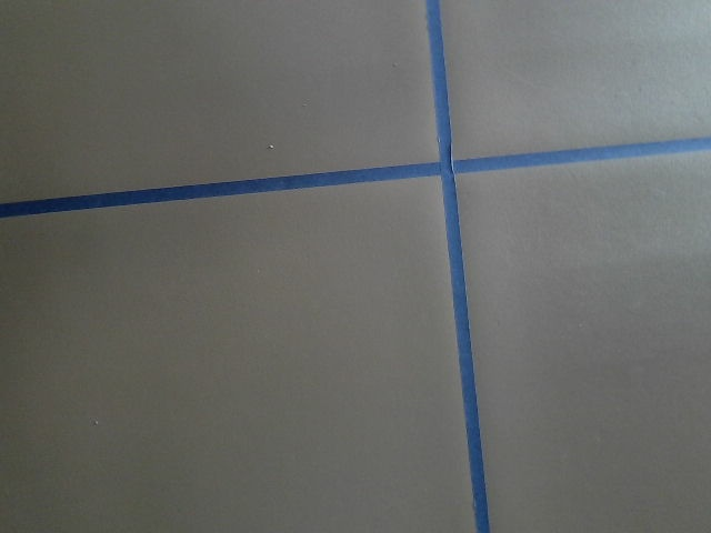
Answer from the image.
dist the point at (123, 271) to the point at (527, 212) (cm): 30.4
distance from camera to the point at (366, 290) (cm): 39.1
distance from camera to the point at (123, 271) (cm): 38.9
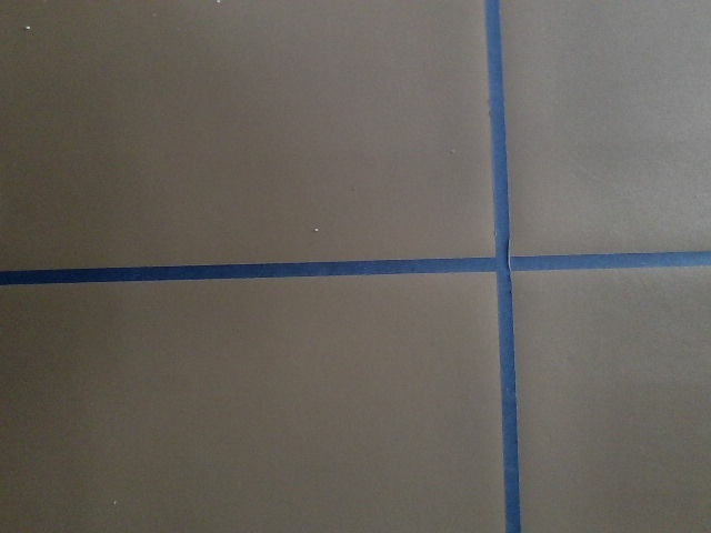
dist the point at (444, 87) to the point at (314, 144) (cm): 10.1
distance from camera to the point at (444, 87) (cm): 37.2
distance from camera to the point at (373, 152) (cm): 37.3
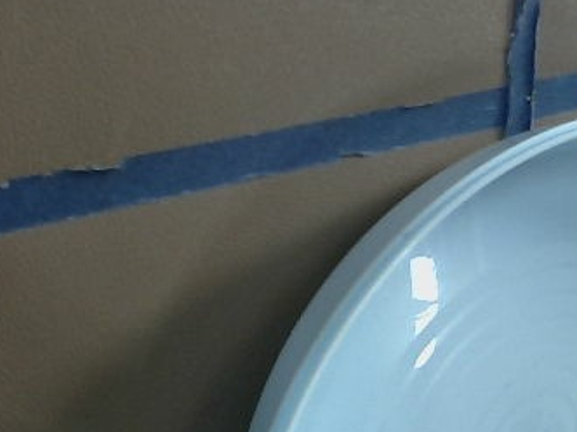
dist the point at (308, 115) to the point at (152, 259) (cm): 4.4
distance from camera to the point at (308, 115) (cm): 16.9
distance from camera to the point at (152, 259) (cm): 16.1
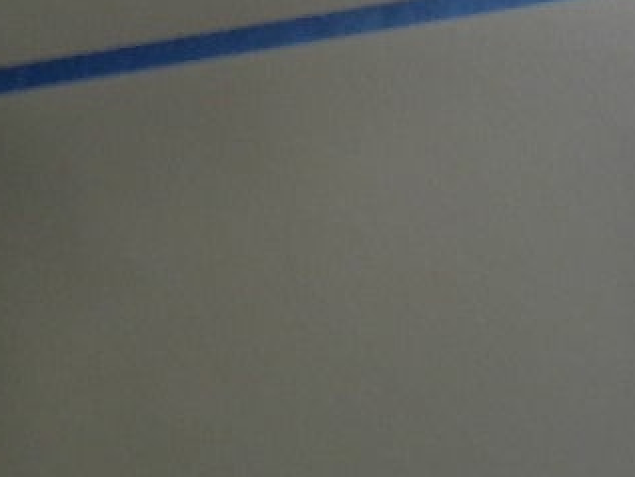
dist the point at (103, 433) to the point at (229, 353) (cm): 5.5
distance from camera to the point at (521, 129) (cm): 33.4
distance from camera to the point at (103, 433) (cm): 35.9
